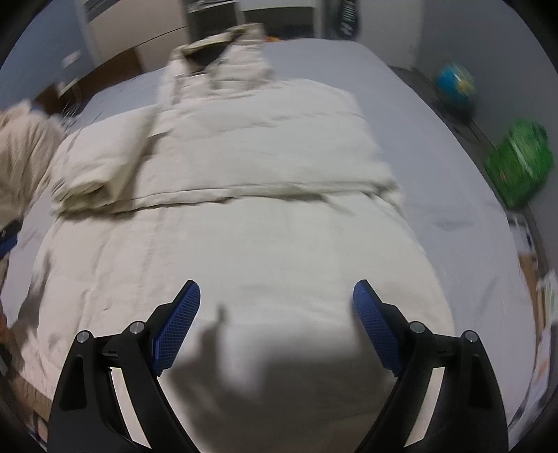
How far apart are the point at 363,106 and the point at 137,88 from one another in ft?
2.85

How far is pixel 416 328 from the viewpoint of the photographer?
65 millimetres

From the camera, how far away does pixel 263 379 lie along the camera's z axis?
108mm

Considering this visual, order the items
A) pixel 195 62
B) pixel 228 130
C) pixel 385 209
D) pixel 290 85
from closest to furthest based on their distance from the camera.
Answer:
1. pixel 385 209
2. pixel 228 130
3. pixel 290 85
4. pixel 195 62

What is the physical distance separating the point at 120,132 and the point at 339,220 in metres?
0.27

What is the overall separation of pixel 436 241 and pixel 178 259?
26.7 centimetres

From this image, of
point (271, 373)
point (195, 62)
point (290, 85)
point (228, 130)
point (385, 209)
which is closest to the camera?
point (271, 373)

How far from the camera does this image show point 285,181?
7.70 inches

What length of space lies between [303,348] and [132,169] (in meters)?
0.26

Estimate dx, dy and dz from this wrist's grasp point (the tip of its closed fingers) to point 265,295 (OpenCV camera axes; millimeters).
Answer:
(-10, 11, 16)

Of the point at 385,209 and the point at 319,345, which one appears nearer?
the point at 319,345

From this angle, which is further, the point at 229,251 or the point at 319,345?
the point at 229,251

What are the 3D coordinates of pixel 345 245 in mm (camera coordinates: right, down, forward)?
(52, 14, 158)

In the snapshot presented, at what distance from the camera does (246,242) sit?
0.18m

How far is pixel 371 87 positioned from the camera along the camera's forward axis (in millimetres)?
396

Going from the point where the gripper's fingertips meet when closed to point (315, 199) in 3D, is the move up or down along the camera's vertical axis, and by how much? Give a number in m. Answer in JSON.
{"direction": "up", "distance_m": 0.063}

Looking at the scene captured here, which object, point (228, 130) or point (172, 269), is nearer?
point (172, 269)

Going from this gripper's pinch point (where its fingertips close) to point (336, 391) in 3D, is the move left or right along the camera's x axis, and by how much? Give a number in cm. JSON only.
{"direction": "right", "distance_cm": 3.5}

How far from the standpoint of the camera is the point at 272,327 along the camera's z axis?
13.0 centimetres

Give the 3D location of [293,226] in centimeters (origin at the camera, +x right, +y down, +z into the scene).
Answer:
(1.3, 0.0, 18.5)

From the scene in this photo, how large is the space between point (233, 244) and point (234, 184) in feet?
0.20

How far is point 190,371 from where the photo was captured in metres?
0.11

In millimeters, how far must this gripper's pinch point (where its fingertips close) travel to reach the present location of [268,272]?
29

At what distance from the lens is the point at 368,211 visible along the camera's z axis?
0.18 metres

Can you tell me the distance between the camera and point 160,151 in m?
0.25

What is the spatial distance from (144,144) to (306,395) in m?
0.32

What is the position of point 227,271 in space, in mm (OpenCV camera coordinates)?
(-39, 35, 162)
